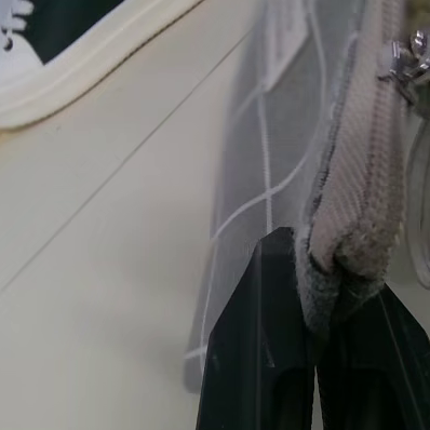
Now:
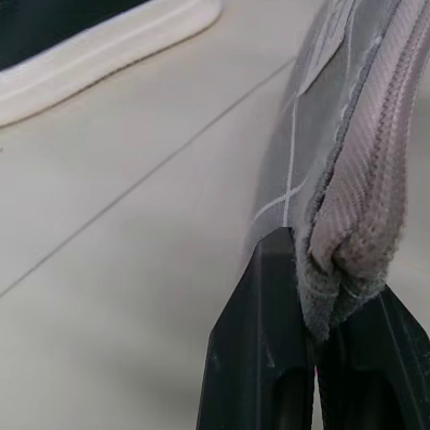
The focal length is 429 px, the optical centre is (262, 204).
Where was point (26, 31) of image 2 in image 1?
[60, 24]
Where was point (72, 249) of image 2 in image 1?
[115, 183]
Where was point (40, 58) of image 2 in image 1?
[76, 46]
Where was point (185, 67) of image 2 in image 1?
[197, 27]
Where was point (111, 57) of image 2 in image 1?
[134, 33]
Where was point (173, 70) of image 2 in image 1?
[187, 32]
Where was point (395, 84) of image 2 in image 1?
moved
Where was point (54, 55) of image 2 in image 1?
[86, 41]
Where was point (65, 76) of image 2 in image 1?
[99, 57]
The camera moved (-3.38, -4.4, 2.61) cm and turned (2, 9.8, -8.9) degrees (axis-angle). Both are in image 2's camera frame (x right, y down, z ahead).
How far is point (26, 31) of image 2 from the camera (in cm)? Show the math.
Same point in image 1: (60, 24)
Lens distortion: small
Without the rotation = (60, 24) rotated by (-2, -9.8, 8.9) degrees = (-1, -12)
Parallax in y = -12 − 31 = -43 px
Pixels from centre = -12 − 204 = -216 px
Depth = (focal length × move down − pixels from centre × move ahead) ÷ parallax = (429 × (-4.4) − (-216) × 2.61) ÷ (-43) = (-1887.6 − (-563.76)) ÷ (-43) = -1323.84 ÷ (-43) = 30.8 cm
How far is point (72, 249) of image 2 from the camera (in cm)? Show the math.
Same point in image 1: (115, 183)
Lens distortion: small
Without the rotation = (115, 183) rotated by (-2, -9.8, 8.9) degrees = (32, 167)
Parallax in y = 167 − 249 = -82 px
Pixels from centre = 167 − 204 = -37 px
Depth = (focal length × move down − pixels from centre × move ahead) ÷ parallax = (429 × (-4.4) − (-37) × 2.61) ÷ (-82) = (-1887.6 − (-96.57)) ÷ (-82) = -1791.03 ÷ (-82) = 21.8 cm
